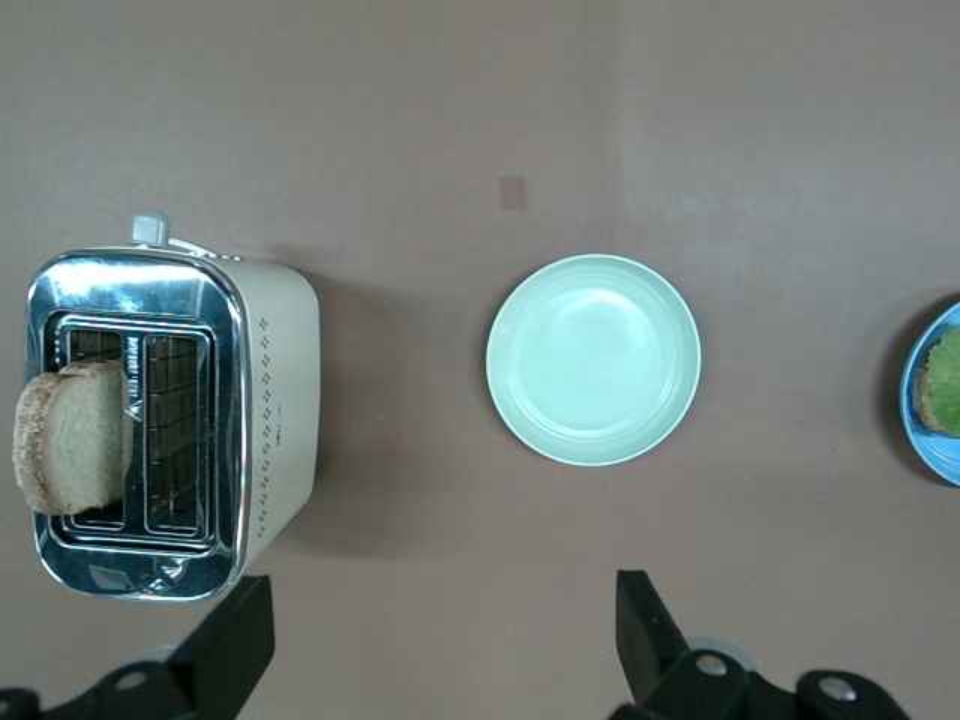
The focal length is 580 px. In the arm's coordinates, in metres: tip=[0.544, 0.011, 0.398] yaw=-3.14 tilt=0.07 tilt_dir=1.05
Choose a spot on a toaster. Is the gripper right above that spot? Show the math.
Toaster: pixel (212, 333)
Where the gripper would land: (487, 373)
Gap right in the picture: about -0.178 m
Gap up in the picture: about 0.053 m
Picture right, in the arm's axes = (cos(yaw), sin(yaw)) = (cos(-3.14), sin(-3.14)) = (-1.000, -0.002)
Picture up, in the arm's axes = (-sin(yaw), cos(yaw)) = (0.002, -1.000)
Move = gap right * picture right + gap up * picture up = -0.178 * (-1.000, -0.002) + 0.053 * (0.002, -1.000) = (0.178, -0.053) m
Goal = tip + move = (0.544, 0.011) + (0.178, -0.053) = (0.722, -0.042) m
Distance to move = sqrt(0.178^2 + (-0.053)^2) = 0.186 m
Lined up (within 0.02 m)? 0.186 >= 0.02, so no
